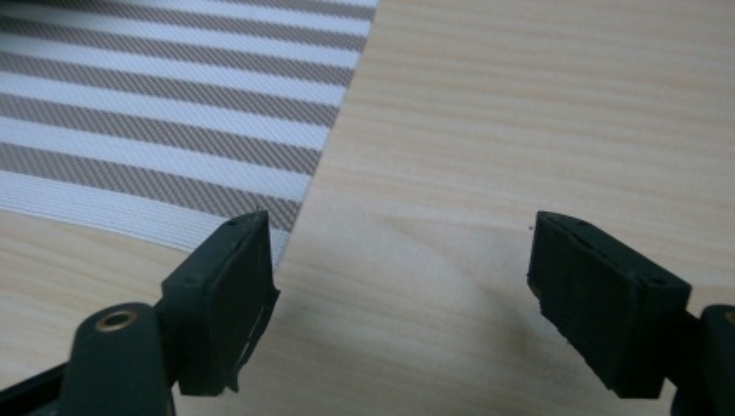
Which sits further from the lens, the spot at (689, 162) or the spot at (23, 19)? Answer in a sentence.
The spot at (23, 19) lies farther out.

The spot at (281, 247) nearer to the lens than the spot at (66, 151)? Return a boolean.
True

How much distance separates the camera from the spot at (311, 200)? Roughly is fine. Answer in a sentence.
I'd estimate 129 mm.

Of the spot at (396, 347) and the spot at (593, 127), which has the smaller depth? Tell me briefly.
the spot at (396, 347)

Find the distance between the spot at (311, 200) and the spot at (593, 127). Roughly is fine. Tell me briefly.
Roughly 111 mm in a straight line.

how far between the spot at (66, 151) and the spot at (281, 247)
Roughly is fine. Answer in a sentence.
It's about 94 mm.

